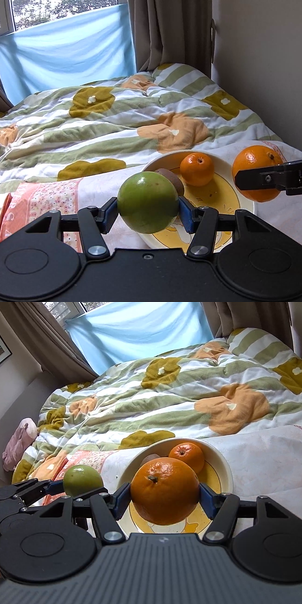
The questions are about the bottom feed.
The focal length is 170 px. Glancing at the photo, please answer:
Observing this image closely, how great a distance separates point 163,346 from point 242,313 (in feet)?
2.412

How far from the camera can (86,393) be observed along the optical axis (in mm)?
1207

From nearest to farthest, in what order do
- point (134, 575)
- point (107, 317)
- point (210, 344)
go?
1. point (134, 575)
2. point (210, 344)
3. point (107, 317)

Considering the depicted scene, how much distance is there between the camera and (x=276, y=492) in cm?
20.7

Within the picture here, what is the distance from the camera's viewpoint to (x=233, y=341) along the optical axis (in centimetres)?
80.4

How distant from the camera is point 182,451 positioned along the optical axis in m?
0.270

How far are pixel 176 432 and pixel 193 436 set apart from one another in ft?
0.223

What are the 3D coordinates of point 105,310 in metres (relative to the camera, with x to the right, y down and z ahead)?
(-0.406, -1.177, 1.042)

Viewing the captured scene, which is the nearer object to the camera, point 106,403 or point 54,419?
point 106,403

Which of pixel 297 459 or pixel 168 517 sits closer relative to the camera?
pixel 168 517

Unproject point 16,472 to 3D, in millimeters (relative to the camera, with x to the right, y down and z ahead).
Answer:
(-886, 142, 881)

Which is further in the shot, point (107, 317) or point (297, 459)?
point (107, 317)

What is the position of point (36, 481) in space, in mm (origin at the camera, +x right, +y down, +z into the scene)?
(-165, 42, 205)

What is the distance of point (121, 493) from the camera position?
11.6 centimetres

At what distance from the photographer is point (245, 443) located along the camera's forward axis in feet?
0.922

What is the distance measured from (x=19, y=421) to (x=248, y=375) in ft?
5.151

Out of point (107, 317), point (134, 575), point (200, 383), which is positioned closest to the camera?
point (134, 575)

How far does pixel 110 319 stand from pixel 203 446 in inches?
57.51

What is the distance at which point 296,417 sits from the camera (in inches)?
15.82

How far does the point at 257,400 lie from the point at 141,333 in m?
1.159

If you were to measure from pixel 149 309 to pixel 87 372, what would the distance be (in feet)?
2.623

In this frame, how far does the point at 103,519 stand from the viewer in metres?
0.072

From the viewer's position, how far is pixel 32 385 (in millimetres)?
1240
